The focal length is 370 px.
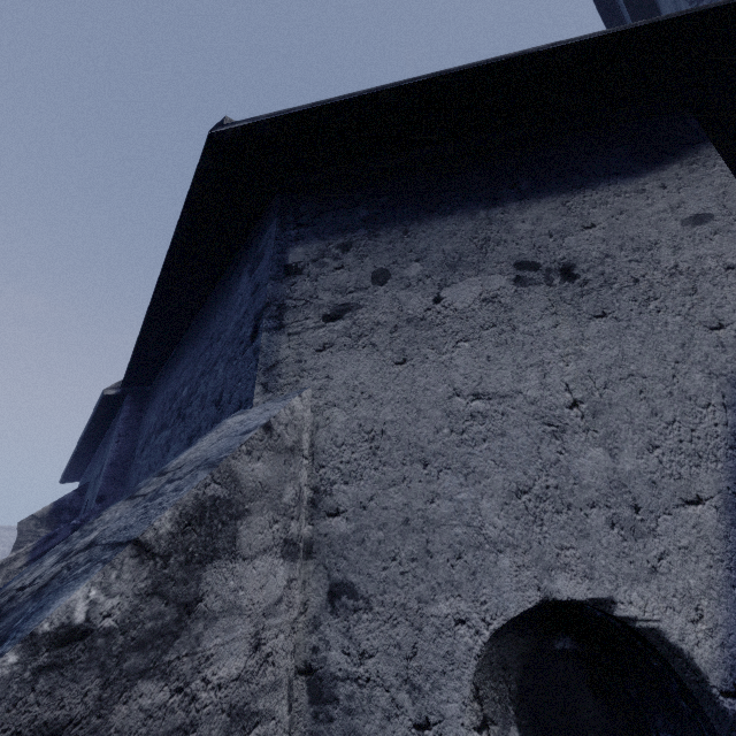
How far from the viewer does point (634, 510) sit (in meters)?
1.79

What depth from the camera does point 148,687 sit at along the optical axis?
4.01 feet

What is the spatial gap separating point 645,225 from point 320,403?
2.45 metres

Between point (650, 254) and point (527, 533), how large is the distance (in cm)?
191

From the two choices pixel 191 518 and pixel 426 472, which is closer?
pixel 191 518

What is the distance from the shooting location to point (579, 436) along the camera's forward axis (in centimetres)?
198

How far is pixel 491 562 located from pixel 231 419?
5.78ft

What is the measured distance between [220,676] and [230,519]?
1.87ft

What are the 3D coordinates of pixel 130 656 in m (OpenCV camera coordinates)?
(-0.77, 0.93, 1.19)

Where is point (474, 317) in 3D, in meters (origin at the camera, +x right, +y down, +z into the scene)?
(0.70, -0.33, 2.42)

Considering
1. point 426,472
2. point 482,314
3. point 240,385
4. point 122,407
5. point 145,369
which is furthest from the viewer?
point 122,407

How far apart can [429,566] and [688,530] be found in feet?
3.98

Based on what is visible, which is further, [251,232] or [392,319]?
[251,232]

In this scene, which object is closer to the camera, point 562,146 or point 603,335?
point 603,335

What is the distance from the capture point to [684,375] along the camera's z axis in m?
2.00

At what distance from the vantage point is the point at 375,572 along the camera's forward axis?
191cm

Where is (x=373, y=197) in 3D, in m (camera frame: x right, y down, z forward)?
(0.04, -1.45, 3.13)

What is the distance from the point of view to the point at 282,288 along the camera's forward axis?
2906 millimetres

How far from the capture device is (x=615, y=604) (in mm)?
1652

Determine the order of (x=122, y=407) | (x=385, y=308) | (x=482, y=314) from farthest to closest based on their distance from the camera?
1. (x=122, y=407)
2. (x=385, y=308)
3. (x=482, y=314)

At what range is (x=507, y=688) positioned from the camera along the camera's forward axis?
5.58ft

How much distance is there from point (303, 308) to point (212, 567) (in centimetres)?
179

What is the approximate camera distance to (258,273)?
329 cm
